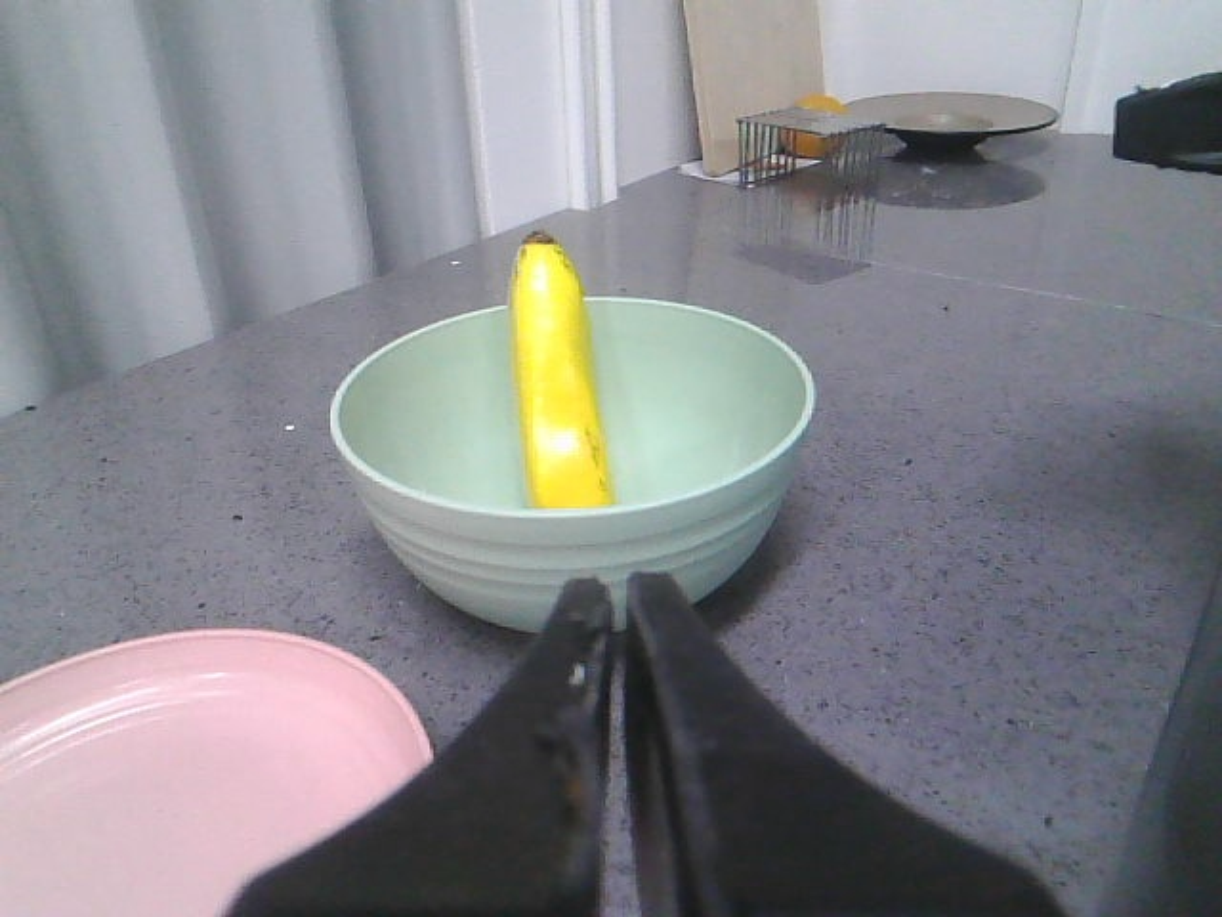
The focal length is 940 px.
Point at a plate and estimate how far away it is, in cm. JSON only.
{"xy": [180, 772], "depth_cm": 32.4}
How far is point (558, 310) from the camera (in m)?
0.438
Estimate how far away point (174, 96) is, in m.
0.657
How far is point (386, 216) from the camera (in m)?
0.818
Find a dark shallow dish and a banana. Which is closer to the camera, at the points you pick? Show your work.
Dark shallow dish: at (951, 119), depth ≈ 111.3 cm
Banana: at (554, 383), depth ≈ 43.1 cm
Comparison: 43.1 < 111.3
Closer to the camera: banana
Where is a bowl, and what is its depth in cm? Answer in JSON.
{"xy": [697, 430], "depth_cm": 45.9}
